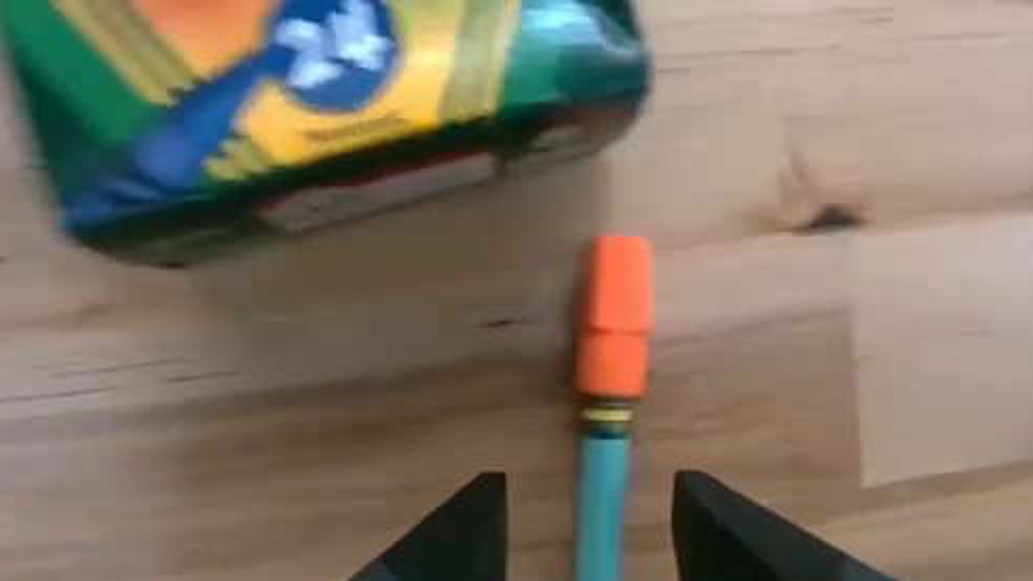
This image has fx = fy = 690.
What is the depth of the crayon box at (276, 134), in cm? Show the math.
Actual size ≈ 7.5 cm
Opposite edges: (32, 134), (624, 134)
Apparent size = 624 - 32 = 592 px
Distance = focal length * actual size / apparent size = 690 * 7.5 / 592 = 8.7 cm
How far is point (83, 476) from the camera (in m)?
0.11
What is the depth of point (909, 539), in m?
0.12
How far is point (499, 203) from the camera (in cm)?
11.1
